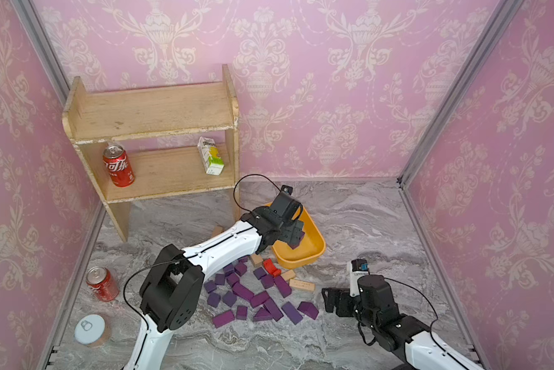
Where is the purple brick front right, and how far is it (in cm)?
(294, 315), 88.7 cm
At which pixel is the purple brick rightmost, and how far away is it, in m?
(308, 309), 0.880 m
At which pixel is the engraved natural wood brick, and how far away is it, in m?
(293, 284), 0.941 m
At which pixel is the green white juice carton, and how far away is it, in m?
(209, 151), 0.941 m
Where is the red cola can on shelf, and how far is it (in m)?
(117, 162), 0.839 m
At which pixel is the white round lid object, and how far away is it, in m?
(89, 328), 0.814 m
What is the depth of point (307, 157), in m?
1.177
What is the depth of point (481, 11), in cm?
79.6
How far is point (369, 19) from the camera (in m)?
0.813
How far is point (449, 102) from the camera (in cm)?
97.0
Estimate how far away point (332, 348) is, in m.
0.836
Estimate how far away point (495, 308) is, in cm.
83.8
